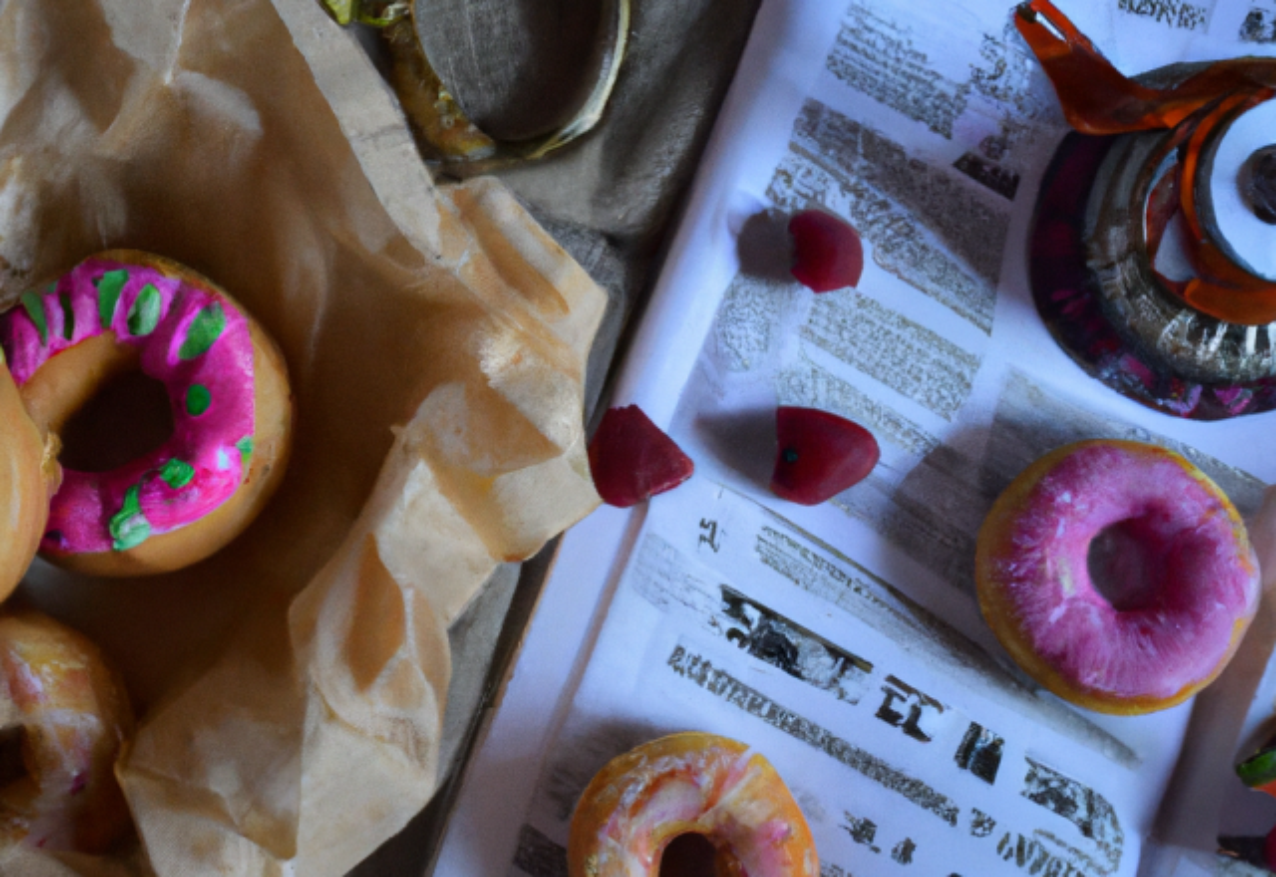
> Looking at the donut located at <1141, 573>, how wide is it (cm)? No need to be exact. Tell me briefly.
Probably around 8cm.
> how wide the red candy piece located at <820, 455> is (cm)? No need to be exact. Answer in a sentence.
It measures about 3cm.
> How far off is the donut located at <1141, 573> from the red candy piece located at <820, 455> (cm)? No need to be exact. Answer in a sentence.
That's roughly 11cm.
